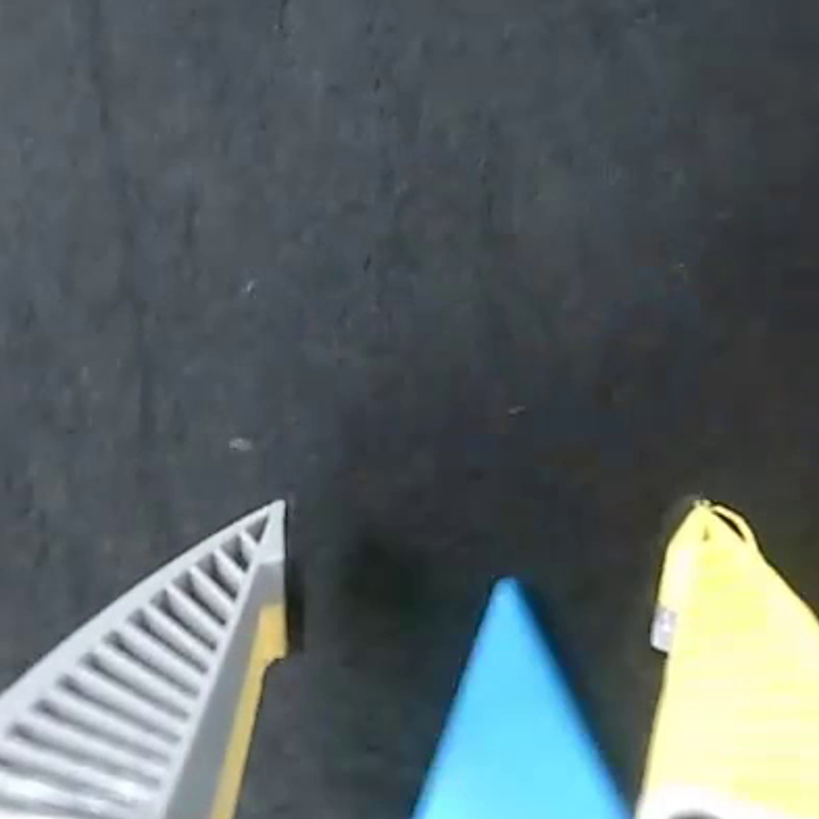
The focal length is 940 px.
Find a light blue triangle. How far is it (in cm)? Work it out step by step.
Position in the image: (511, 763)
Opposite edges: (439, 736), (624, 802)
Size in pixels = sqrt((624 - 439)^2 + (802 - 736)^2) = 196 px
Actual size ≈ 2.4 cm
Depth = focal length * actual size / size in pixels = 940 * 2.4 / 196 = 11.5 cm
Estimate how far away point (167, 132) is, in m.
0.133
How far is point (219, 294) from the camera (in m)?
0.131
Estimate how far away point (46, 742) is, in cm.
8.7
